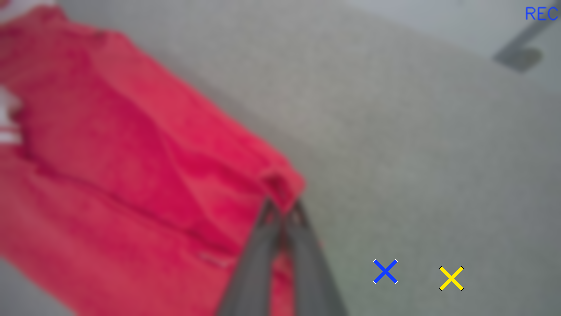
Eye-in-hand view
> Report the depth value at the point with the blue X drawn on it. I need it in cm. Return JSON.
{"value_cm": 15.9}
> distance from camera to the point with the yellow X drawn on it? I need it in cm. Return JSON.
{"value_cm": 15.9}
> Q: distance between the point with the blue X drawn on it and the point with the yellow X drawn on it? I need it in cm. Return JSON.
{"value_cm": 5.2}
